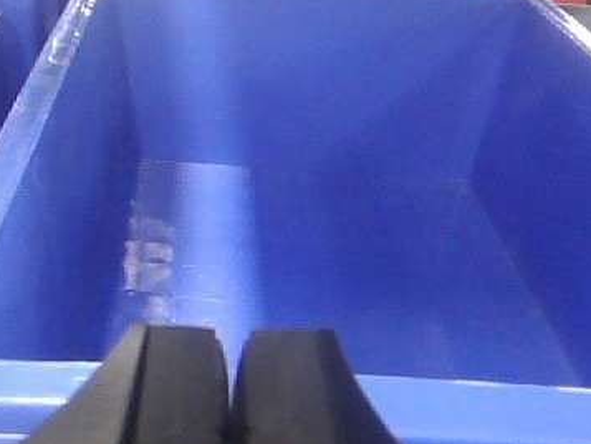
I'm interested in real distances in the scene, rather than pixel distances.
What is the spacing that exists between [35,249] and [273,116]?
0.355 m

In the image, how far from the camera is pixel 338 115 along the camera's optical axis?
686 millimetres

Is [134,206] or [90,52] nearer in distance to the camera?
[90,52]

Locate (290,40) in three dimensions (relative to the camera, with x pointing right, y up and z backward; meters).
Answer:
(-0.004, 0.145, -0.652)

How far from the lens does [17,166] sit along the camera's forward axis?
331mm

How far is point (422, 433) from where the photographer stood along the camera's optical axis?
238mm

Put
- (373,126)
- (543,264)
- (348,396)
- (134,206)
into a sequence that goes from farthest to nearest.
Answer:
(373,126), (134,206), (543,264), (348,396)

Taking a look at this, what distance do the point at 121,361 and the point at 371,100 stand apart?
59.4cm

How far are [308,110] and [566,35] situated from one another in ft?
0.670

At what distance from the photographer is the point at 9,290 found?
0.309 m

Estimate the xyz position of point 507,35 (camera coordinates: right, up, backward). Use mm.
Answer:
(166, 148, -664)

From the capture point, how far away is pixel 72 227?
0.443 metres

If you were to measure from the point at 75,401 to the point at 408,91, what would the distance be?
2.009 ft

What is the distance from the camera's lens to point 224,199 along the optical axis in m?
0.654

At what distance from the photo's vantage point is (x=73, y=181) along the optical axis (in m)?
0.446

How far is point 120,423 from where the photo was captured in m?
0.089

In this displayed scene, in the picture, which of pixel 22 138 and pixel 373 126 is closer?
pixel 22 138

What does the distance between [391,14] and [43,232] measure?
0.378 metres

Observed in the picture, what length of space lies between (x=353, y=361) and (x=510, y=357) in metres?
0.102

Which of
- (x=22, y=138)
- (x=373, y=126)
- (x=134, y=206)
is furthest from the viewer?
(x=373, y=126)

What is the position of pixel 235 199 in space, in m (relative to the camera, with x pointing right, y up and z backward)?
(-0.048, 0.018, -0.656)

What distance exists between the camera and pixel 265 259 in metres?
0.589

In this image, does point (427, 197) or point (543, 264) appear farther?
point (427, 197)
